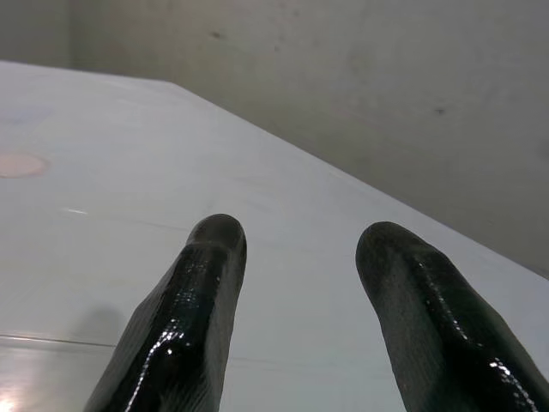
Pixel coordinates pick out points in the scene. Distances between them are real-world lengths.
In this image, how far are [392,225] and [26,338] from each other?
0.559 ft

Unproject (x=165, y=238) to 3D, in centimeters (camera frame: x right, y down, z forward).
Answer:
(-8.0, 2.6, 25.2)

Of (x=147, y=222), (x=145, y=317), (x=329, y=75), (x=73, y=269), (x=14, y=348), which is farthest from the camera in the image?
(x=329, y=75)

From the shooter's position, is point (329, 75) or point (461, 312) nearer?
point (461, 312)

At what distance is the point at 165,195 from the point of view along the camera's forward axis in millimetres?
305

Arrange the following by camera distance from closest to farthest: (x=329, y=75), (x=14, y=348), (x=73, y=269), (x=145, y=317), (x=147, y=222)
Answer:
(x=145, y=317)
(x=14, y=348)
(x=73, y=269)
(x=147, y=222)
(x=329, y=75)

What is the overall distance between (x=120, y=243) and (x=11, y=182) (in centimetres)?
10.9

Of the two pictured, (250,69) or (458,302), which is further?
(250,69)

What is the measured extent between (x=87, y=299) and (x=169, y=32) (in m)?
0.97

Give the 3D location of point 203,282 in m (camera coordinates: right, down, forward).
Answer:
(-0.014, 0.015, 0.065)

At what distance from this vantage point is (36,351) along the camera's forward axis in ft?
0.51

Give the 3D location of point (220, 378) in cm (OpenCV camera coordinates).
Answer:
(-1.2, 3.6, 7.2)

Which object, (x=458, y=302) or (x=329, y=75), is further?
(x=329, y=75)

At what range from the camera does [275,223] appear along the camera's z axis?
30.9cm

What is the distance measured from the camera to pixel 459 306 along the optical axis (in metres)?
0.06

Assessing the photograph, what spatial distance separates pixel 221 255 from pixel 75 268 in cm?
17.2

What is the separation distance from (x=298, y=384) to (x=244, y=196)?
20.3cm

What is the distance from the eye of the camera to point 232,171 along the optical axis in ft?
1.27

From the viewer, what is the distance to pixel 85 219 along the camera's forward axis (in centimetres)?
24.7

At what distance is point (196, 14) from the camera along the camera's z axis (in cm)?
89.6

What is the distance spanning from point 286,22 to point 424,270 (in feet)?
2.74

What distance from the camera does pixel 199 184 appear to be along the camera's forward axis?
33.8cm

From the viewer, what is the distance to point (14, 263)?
19.6 cm
